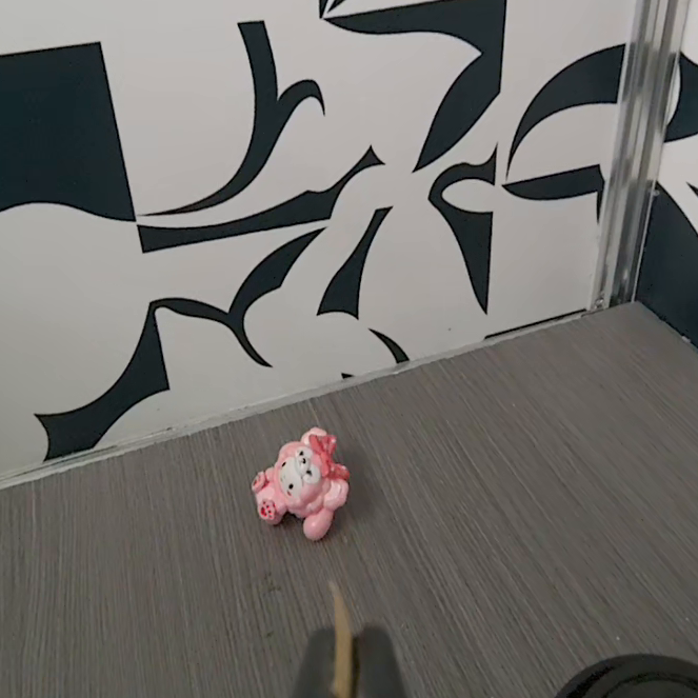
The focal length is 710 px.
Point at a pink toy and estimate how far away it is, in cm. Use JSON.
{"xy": [299, 485], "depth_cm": 49.1}
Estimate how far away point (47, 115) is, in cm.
51.0
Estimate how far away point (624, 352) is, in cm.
64.9
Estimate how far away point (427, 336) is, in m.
0.729
